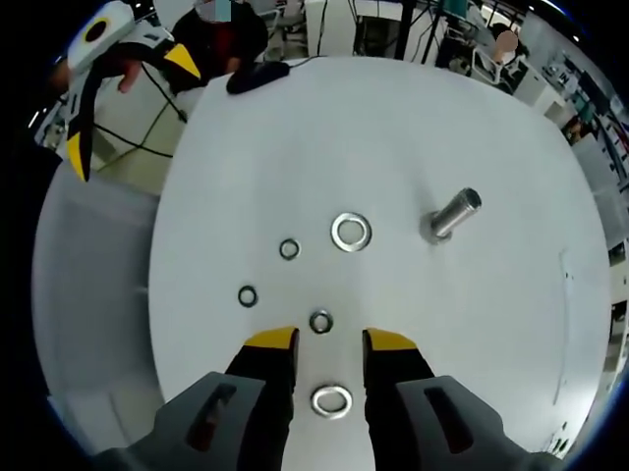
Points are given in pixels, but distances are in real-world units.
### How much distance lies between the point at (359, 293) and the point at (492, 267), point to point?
5.9 inches or so.

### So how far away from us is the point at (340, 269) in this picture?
Approximately 6.7 inches.

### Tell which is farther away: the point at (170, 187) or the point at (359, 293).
the point at (170, 187)

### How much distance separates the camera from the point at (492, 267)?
Estimated at 6.5 inches.

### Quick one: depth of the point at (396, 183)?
Estimated at 7.7 inches.

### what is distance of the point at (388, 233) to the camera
Depth: 7.0 inches.

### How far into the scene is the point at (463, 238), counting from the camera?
Approximately 6.9 inches.

